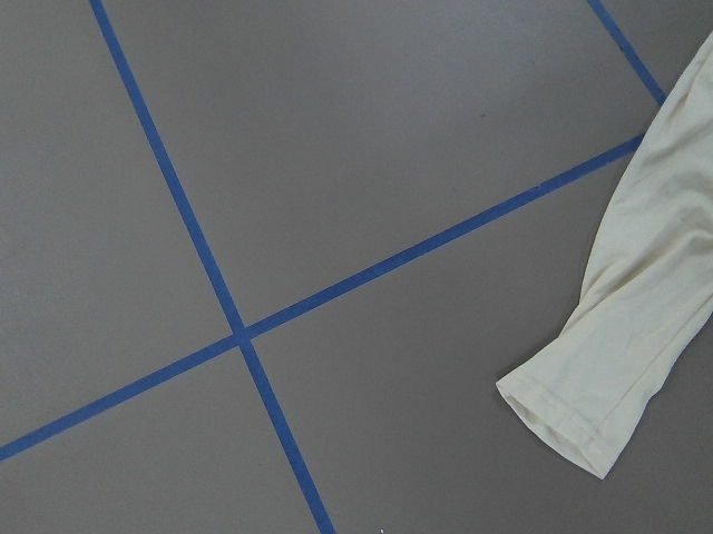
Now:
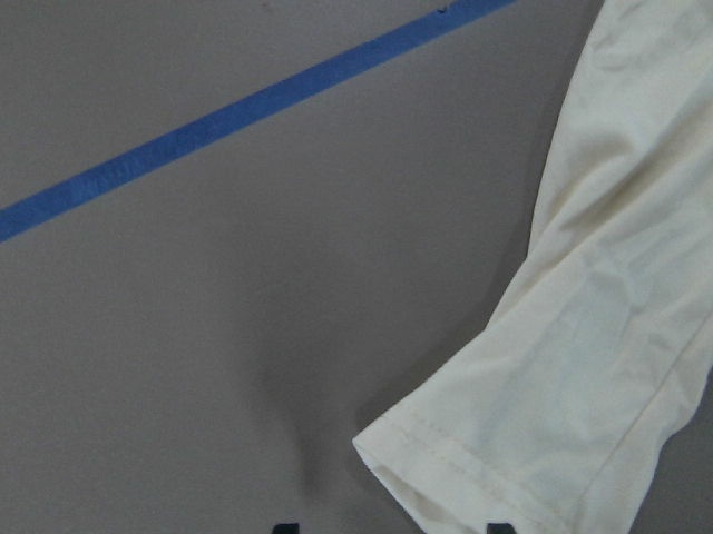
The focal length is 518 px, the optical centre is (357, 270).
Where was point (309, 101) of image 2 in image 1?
[474, 231]
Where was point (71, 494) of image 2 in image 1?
[376, 397]
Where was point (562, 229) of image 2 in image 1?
[595, 293]
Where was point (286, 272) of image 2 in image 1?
[464, 308]
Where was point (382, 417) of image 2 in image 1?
[509, 374]
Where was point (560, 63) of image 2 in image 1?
[597, 211]
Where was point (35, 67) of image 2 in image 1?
[358, 218]
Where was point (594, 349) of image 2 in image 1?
[611, 349]
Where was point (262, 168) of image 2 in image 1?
[453, 262]
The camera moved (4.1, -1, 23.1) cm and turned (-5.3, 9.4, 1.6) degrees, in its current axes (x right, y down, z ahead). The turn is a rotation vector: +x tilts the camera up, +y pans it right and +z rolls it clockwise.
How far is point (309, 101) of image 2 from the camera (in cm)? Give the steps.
Match in image 1: (474, 231)
Lens distortion: small
Corrected for the turn = (474, 231) rotated by (5.3, -9.4, -1.6) degrees = (386, 182)
Shift in y = 182 - 101 = 81 px
Pixels from centre = 182 - 270 = -88 px
Depth = (focal length * move down - pixels from centre * move ahead) / shift = (518 * (-1) - (-88) * 23.1) / 81 = (-518 - (-2032.8)) / 81 = 1514.8 / 81 = 18.7 cm
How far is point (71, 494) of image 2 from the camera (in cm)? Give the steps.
Match in image 1: (376, 397)
Lens distortion: small
Corrected for the turn = (376, 397) rotated by (5.3, -9.4, -1.6) degrees = (294, 348)
Shift in x = 294 - 71 = 223 px
Pixels from centre = 294 - 357 = -63 px
Depth = (focal length * move right - pixels from centre * move ahead) / shift = (518 * 4.1 - (-63) * 23.1) / 223 = (2123.8 - (-1455.3)) / 223 = 3579.1 / 223 = 16.0 cm
